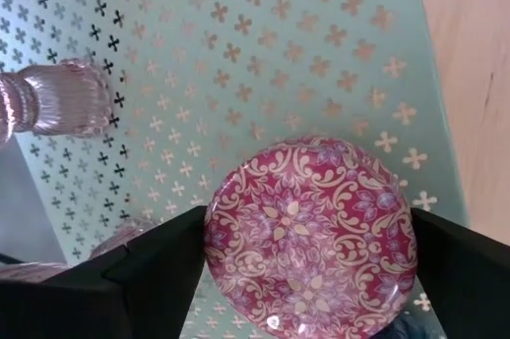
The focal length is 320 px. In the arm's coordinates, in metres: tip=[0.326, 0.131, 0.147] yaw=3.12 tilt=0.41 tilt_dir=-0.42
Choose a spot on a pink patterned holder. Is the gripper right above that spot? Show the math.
Pink patterned holder: pixel (310, 234)
Spot straight below the gripper: (306, 220)
Offset right in the picture ~ 0.007 m
Offset up in the picture ~ 0.004 m
Picture right, in the arm's axes = (cos(yaw), sin(yaw)) = (cos(3.12), sin(3.12)) = (-1.000, 0.022)
Picture up, in the arm's axes = (-sin(yaw), cos(yaw)) = (-0.022, -1.000)
Move = offset right * picture right + offset up * picture up = 0.007 * (-1.000, 0.022) + 0.004 * (-0.022, -1.000) = (-0.007, -0.004) m
Target = tip + move = (0.326, 0.131) + (-0.007, -0.004) = (0.319, 0.127) m
Length of the move = sqrt((-0.007)**2 + (-0.004)**2) = 0.008 m
Lined up (within 0.02 m)? 0.008 < 0.02, so yes
